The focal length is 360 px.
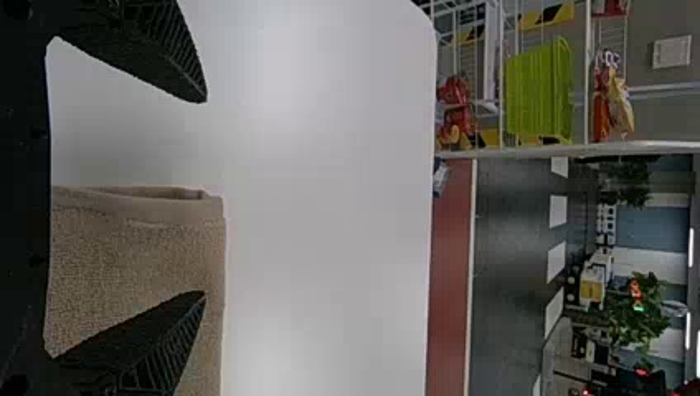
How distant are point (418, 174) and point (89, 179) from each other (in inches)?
15.28

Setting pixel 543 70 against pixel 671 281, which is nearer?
pixel 543 70

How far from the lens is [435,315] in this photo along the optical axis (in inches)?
103.17

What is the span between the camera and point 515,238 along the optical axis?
433.0 cm

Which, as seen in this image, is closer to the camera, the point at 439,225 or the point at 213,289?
the point at 213,289

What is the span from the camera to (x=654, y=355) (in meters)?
7.911

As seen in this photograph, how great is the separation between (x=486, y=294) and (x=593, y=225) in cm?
782.8

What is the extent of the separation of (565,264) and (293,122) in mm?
8762

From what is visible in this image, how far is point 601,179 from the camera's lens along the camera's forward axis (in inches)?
370.66

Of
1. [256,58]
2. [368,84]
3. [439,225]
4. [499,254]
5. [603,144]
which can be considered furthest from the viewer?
[499,254]

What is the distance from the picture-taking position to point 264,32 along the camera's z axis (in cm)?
28.9

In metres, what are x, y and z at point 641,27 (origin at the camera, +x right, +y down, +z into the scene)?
(1.354, -0.788, 1.647)

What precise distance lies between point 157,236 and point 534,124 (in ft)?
4.645

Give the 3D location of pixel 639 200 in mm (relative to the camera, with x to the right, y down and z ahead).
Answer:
(7343, 102, 8972)

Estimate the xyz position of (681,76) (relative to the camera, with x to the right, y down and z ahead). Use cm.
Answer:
(145.6, -52.8, 156.0)

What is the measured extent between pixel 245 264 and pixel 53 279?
4.81 inches

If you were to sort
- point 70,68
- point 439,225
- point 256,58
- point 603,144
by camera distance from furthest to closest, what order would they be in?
point 439,225 > point 603,144 > point 256,58 > point 70,68

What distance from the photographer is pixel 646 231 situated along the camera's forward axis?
8867mm

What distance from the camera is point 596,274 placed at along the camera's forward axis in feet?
26.222

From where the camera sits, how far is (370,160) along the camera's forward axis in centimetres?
41.0

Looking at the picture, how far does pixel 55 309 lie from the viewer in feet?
0.594

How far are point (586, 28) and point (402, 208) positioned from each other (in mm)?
1225

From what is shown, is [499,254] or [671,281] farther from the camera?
[671,281]
